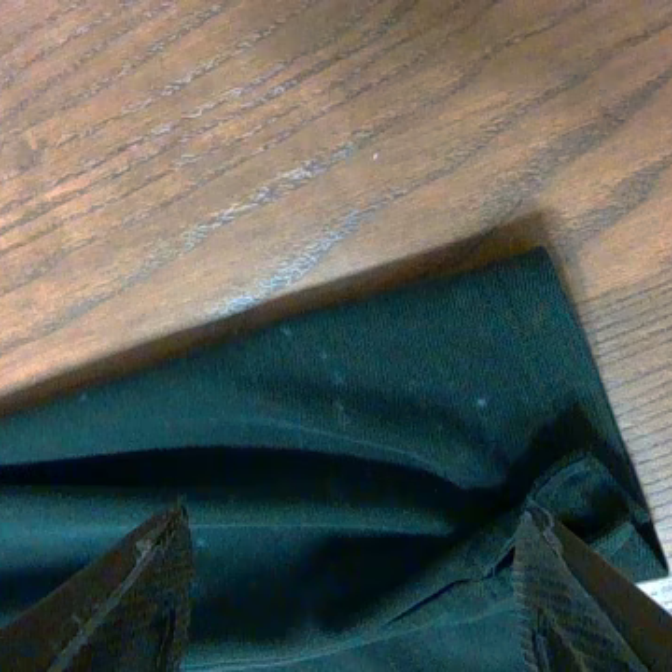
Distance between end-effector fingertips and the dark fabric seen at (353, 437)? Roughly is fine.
4 inches.

